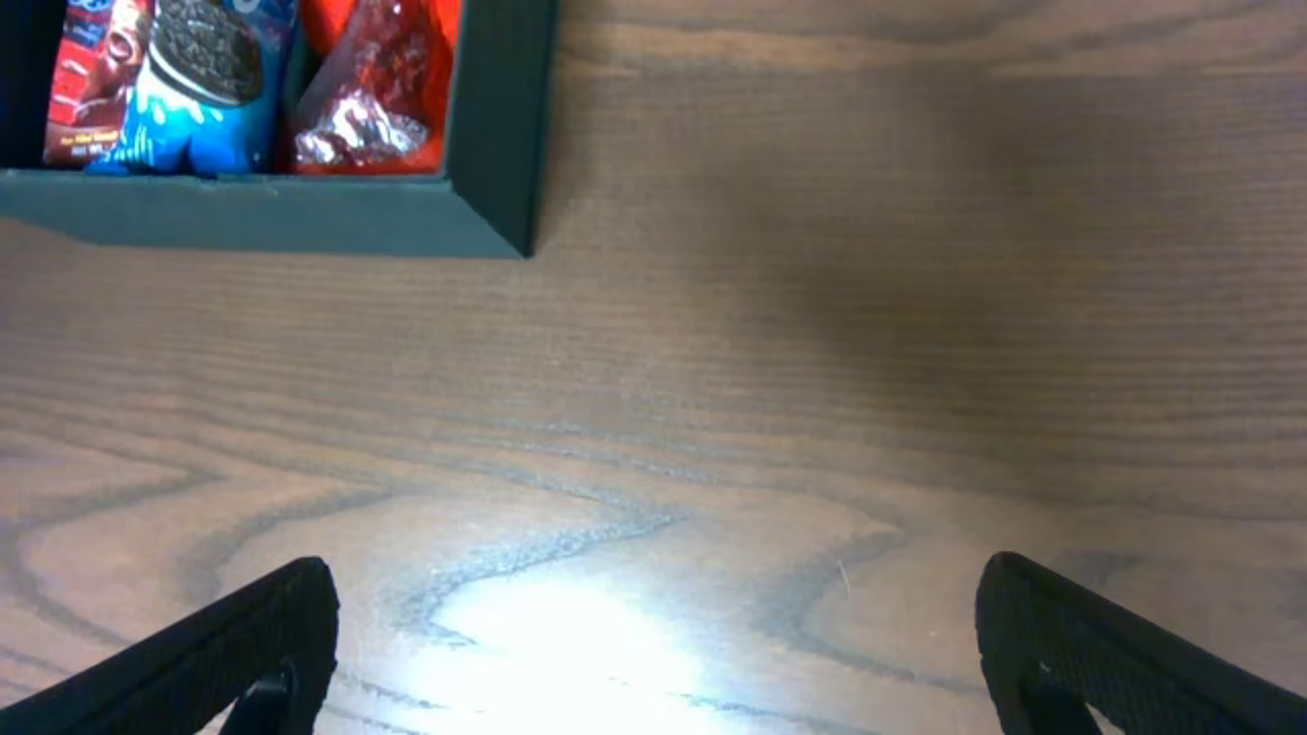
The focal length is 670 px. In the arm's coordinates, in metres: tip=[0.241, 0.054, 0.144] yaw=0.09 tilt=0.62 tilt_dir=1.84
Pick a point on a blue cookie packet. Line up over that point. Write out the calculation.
Blue cookie packet: pixel (207, 92)
Going straight down, the gripper lands at: (701, 532)
Error right in the picture: about -0.157 m
Error up in the picture: about 0.144 m
Picture right, in the arm's axes = (cos(yaw), sin(yaw)) = (cos(0.09), sin(0.09)) = (0.996, 0.090)
Picture up, in the arm's axes = (-sin(yaw), cos(yaw)) = (-0.090, 0.996)
Move = error right * picture right + error up * picture up = -0.157 * (0.996, 0.090) + 0.144 * (-0.090, 0.996) = (-0.169, 0.129) m
Target = tip + move = (0.241, 0.054) + (-0.169, 0.129) = (0.072, 0.183) m
Distance to move = sqrt((-0.169)^2 + 0.129^2) = 0.213 m
Lined up already (within 0.02 m)? 0.213 >= 0.02, so no
